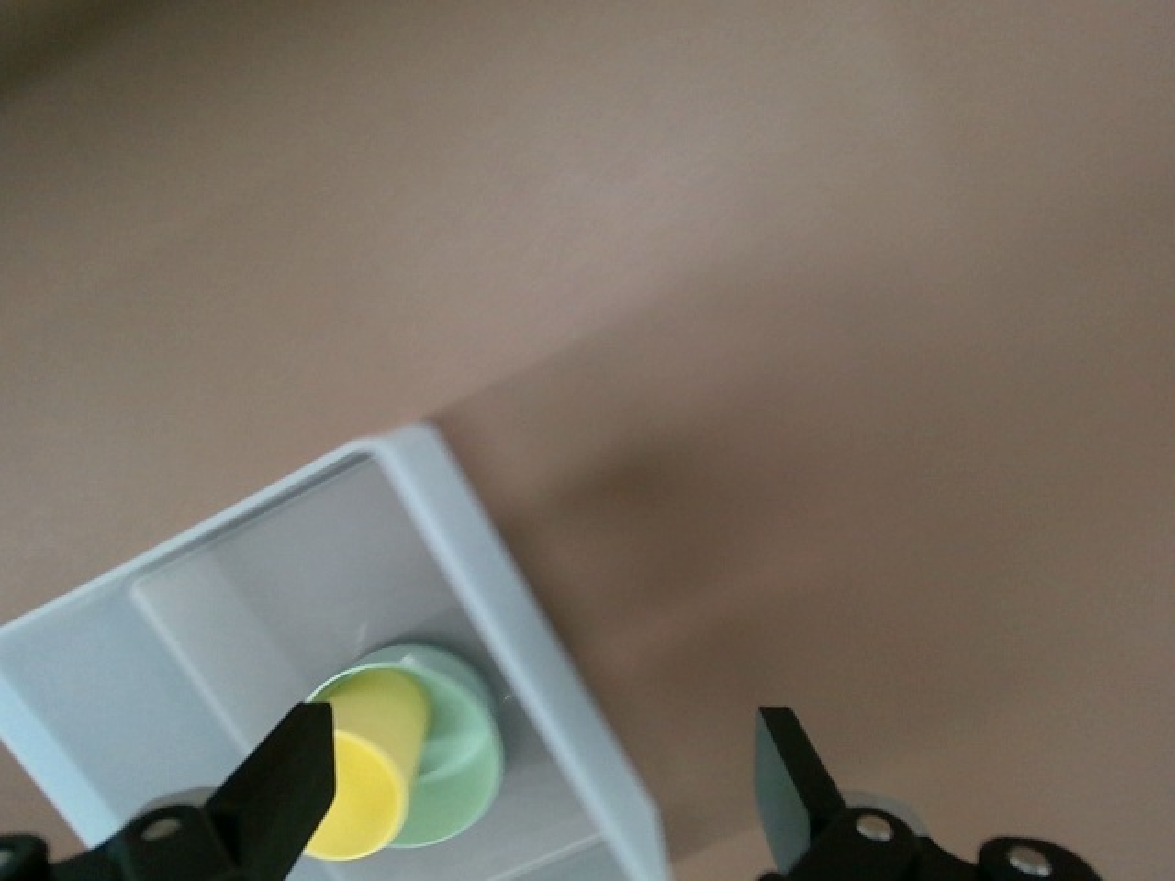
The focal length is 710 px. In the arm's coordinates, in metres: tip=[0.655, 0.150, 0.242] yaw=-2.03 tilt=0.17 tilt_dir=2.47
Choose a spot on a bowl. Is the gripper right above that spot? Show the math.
Bowl: pixel (461, 766)
Where the gripper would land: (590, 446)
Offset right in the picture ≈ -0.075 m
Offset up in the picture ≈ -0.174 m
Picture right, in the arm's axes = (cos(yaw), sin(yaw)) = (cos(-2.03), sin(-2.03)) = (-0.443, -0.896)
Picture up, in the arm's axes = (-sin(yaw), cos(yaw)) = (0.896, -0.443)
Move = offset right × picture right + offset up × picture up = -0.075 × (-0.443, -0.896) + (-0.174) × (0.896, -0.443) = (-0.123, 0.144) m
New position = tip + move = (0.655, 0.150) + (-0.123, 0.144) = (0.532, 0.294) m
Length of the move = √((-0.123)² + 0.144²) = 0.189 m
Lined up (within 0.02 m)? 0.189 ≥ 0.02, so no
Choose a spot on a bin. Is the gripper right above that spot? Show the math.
Bin: pixel (535, 626)
Where the gripper would land: (590, 446)
Offset right in the picture ≈ -0.033 m
Offset up in the picture ≈ -0.101 m
Picture right, in the arm's axes = (cos(yaw), sin(yaw)) = (cos(-2.03), sin(-2.03)) = (-0.443, -0.896)
Picture up, in the arm's axes = (-sin(yaw), cos(yaw)) = (0.896, -0.443)
Move = offset right × picture right + offset up × picture up = -0.033 × (-0.443, -0.896) + (-0.101) × (0.896, -0.443) = (-0.076, 0.074) m
New position = tip + move = (0.655, 0.150) + (-0.076, 0.074) = (0.579, 0.224) m
Length of the move = √((-0.076)² + 0.074²) = 0.106 m
Lined up (within 0.02 m)? 0.106 ≥ 0.02, so no
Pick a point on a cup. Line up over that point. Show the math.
Cup: pixel (369, 780)
Where the gripper would land: (590, 446)
Offset right in the picture ≈ -0.103 m
Offset up in the picture ≈ -0.133 m
Picture right, in the arm's axes = (cos(yaw), sin(yaw)) = (cos(-2.03), sin(-2.03)) = (-0.443, -0.896)
Picture up, in the arm's axes = (-sin(yaw), cos(yaw)) = (0.896, -0.443)
Move = offset right × picture right + offset up × picture up = -0.103 × (-0.443, -0.896) + (-0.133) × (0.896, -0.443) = (-0.074, 0.151) m
New position = tip + move = (0.655, 0.150) + (-0.074, 0.151) = (0.581, 0.301) m
Length of the move = √((-0.074)² + 0.151²) = 0.168 m
Lined up to begin with (within 0.02 m)? 0.168 ≥ 0.02, so no
